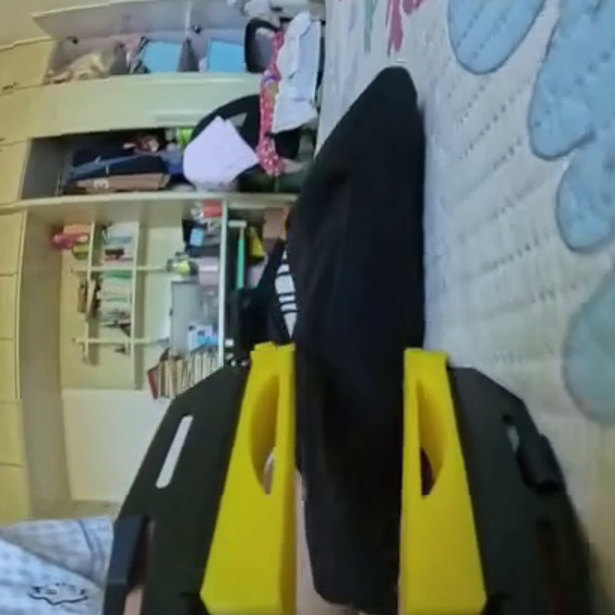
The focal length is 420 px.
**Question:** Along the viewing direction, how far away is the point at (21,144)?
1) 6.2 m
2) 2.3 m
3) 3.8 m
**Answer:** 2) 2.3 m

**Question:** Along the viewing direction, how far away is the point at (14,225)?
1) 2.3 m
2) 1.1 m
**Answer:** 1) 2.3 m

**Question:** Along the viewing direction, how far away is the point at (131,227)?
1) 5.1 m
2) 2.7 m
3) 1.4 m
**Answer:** 2) 2.7 m

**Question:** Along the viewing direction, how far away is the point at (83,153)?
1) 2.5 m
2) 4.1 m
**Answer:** 1) 2.5 m

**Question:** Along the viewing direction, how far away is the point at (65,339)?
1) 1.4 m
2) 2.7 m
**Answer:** 2) 2.7 m

